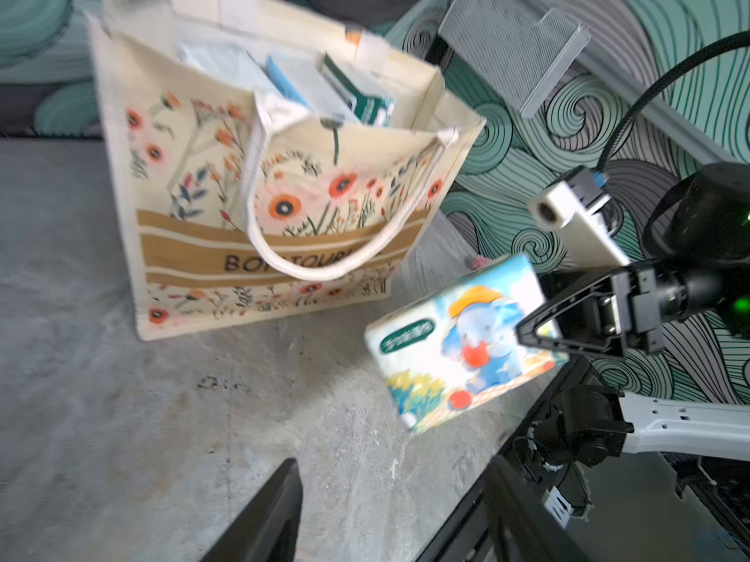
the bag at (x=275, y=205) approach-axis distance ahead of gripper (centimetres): 21.4
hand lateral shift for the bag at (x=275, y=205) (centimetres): 10.3 left
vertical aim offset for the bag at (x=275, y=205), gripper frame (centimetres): 2.3 up
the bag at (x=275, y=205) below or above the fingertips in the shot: above
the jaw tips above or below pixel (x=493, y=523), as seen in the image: above
